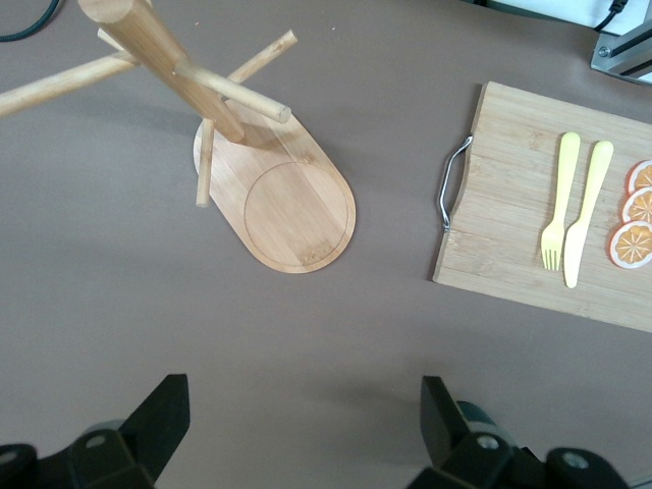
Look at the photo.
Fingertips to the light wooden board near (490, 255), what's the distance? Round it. approximately 36 centimeters
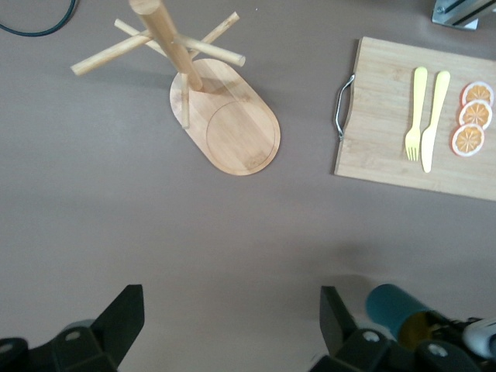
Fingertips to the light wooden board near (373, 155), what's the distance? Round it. approximately 45 centimeters
